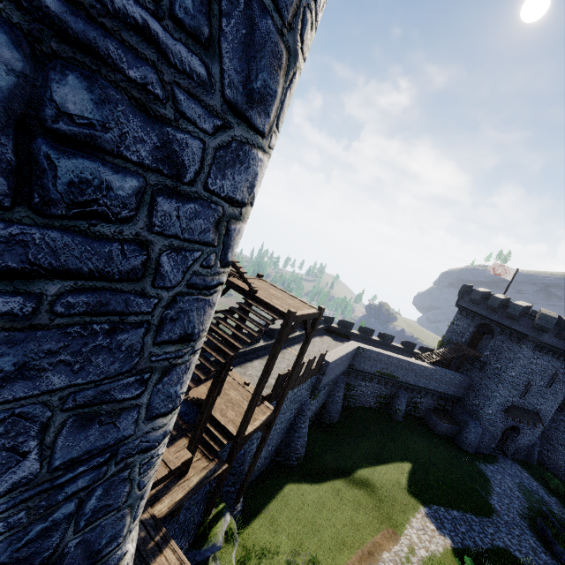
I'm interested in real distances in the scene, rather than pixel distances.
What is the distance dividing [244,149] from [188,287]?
1.30m

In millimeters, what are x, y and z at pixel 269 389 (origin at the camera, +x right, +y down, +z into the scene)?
(-789, 6609, 17406)

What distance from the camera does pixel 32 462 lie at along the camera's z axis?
2.07 meters

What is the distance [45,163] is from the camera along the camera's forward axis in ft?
4.70

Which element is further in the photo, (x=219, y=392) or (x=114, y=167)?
(x=219, y=392)

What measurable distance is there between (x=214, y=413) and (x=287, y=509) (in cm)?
1122

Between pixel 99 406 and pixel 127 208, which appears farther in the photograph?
pixel 99 406

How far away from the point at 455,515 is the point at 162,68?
30.3 meters

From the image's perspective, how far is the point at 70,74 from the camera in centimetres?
137

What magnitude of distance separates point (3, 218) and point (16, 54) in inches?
28.6

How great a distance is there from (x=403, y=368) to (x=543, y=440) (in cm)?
2466

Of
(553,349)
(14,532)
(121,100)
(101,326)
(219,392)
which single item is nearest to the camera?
(121,100)

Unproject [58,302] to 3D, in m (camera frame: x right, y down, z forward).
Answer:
(-1.39, 0.12, 1.76)

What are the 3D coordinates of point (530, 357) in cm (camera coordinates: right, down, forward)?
(2657, 800, 3031)

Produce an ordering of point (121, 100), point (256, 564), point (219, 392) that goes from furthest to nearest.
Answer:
point (256, 564) → point (219, 392) → point (121, 100)

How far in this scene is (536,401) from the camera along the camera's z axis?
32469mm

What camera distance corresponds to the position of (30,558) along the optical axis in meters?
2.43

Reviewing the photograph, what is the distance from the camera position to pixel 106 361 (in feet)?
7.25

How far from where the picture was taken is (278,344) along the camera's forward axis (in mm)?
10891

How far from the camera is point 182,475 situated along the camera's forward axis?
10.0 m

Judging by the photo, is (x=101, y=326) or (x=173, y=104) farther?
(x=101, y=326)

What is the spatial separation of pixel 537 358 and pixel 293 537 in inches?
1224

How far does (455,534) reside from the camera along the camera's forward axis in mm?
19531
